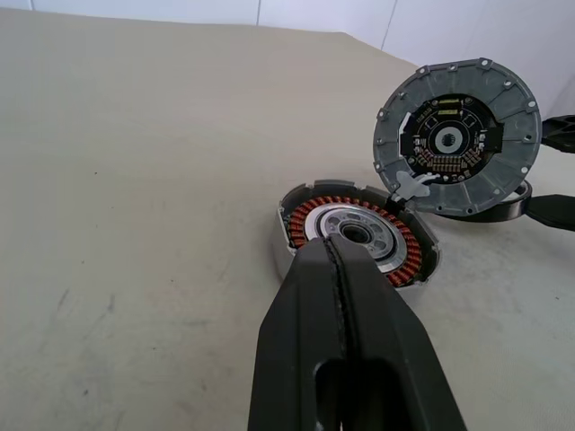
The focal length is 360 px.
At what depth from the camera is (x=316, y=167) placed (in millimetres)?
270

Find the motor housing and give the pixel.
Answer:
[354,238]

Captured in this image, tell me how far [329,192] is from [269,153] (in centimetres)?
8.6

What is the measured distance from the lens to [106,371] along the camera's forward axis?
12.8 cm

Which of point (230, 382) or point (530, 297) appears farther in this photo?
point (530, 297)

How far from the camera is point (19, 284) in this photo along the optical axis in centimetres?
15.4

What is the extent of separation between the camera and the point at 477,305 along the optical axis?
18.5 cm

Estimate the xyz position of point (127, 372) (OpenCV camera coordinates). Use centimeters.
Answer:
(-5.9, 5.7, 12.9)

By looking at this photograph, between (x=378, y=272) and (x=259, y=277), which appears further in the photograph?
(x=259, y=277)

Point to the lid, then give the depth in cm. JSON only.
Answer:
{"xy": [455, 136], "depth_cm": 18.6}

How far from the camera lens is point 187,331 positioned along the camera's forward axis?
0.478ft

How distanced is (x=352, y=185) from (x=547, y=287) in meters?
0.130

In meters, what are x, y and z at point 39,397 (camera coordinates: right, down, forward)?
(-0.084, 0.062, 0.119)

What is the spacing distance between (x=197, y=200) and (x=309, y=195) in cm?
6.8

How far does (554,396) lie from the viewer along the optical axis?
0.150 m

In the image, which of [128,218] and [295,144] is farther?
[295,144]

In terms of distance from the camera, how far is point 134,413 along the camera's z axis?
0.119m

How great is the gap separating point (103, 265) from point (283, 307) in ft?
0.437

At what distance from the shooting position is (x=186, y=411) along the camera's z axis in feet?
0.400
